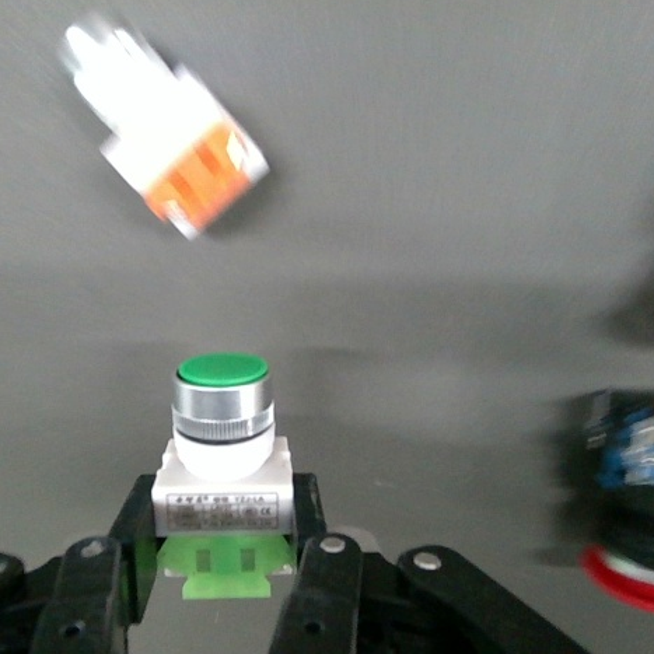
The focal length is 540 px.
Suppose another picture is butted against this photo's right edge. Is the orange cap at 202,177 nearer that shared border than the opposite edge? no
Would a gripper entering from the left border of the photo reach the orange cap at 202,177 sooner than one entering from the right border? yes
